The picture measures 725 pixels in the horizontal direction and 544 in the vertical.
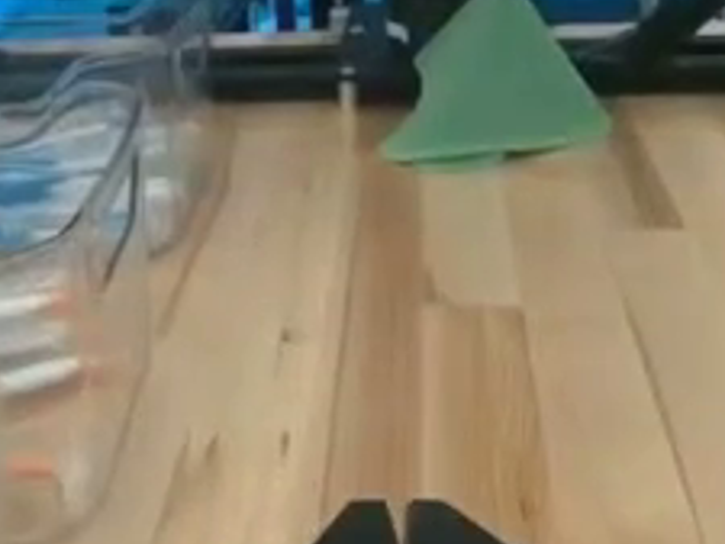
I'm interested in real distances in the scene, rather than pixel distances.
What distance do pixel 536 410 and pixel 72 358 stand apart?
188mm

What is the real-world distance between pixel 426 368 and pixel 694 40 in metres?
0.432

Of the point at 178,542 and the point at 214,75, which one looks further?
the point at 214,75

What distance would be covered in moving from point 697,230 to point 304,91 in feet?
1.030

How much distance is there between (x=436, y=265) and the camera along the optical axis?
509mm

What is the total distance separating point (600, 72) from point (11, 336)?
459mm

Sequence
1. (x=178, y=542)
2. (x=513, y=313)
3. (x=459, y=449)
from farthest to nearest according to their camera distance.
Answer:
(x=513, y=313)
(x=459, y=449)
(x=178, y=542)

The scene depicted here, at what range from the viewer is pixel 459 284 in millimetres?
491

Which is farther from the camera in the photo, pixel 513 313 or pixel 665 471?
pixel 513 313

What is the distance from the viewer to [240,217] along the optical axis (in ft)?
1.863

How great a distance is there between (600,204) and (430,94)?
0.138 meters

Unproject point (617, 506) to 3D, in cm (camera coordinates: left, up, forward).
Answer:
(-8.4, -7.8, 34.5)

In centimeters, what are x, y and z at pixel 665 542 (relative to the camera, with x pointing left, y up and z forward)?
(-9.6, -8.6, 32.9)

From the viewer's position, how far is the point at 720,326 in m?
0.447

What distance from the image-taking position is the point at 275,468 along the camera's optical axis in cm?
36.9

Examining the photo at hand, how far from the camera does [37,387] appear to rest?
405 mm

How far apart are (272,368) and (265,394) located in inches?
0.76

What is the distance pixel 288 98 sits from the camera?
745mm

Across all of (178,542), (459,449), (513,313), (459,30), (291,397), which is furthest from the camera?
(459,30)

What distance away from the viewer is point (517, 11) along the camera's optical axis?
2.095 ft

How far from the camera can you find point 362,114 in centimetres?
71.0

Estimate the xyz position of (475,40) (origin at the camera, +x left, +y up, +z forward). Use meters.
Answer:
(-0.066, 0.137, 0.639)
